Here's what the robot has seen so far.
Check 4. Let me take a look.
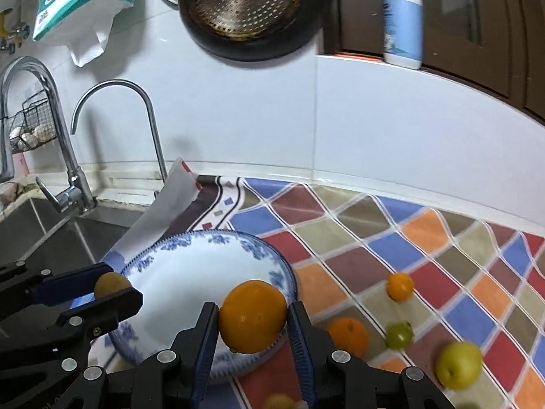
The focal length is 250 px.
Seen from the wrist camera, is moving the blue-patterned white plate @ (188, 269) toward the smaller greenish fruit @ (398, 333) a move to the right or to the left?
Right
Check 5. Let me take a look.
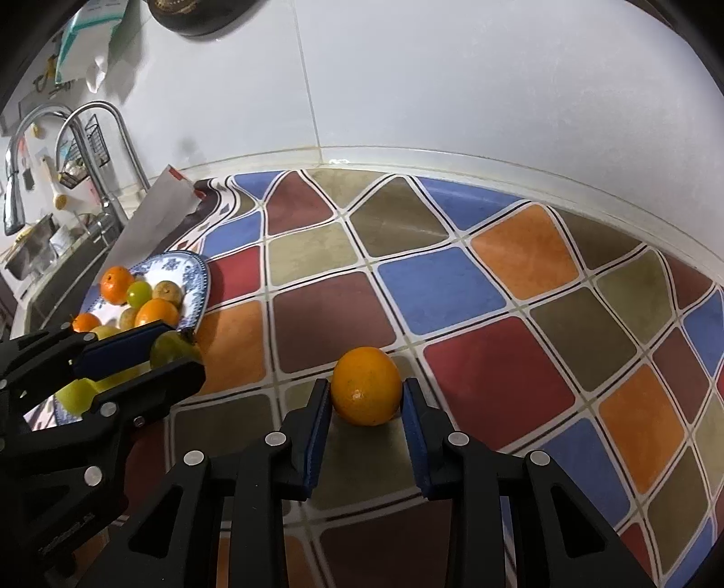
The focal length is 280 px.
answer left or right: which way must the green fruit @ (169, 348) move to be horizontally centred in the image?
Right
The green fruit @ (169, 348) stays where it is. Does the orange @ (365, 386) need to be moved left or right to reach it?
Left
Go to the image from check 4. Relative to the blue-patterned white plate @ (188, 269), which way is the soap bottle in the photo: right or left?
Right
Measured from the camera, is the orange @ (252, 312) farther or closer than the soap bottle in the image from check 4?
Closer
